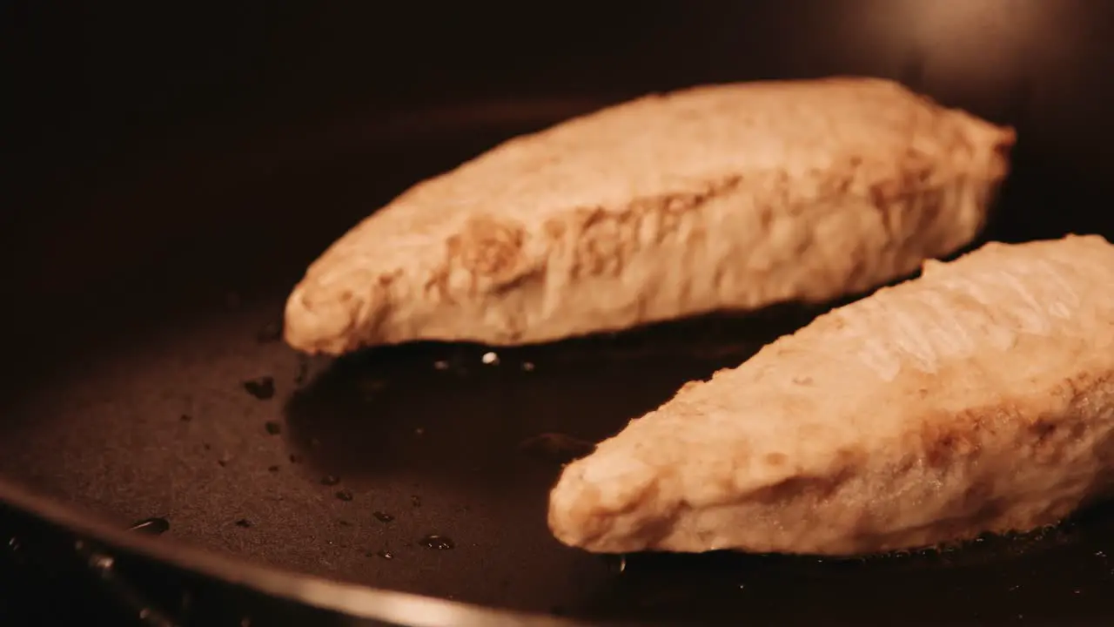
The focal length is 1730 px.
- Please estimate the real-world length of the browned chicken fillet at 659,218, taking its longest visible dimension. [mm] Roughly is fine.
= 135
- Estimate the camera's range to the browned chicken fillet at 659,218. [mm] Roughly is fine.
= 312
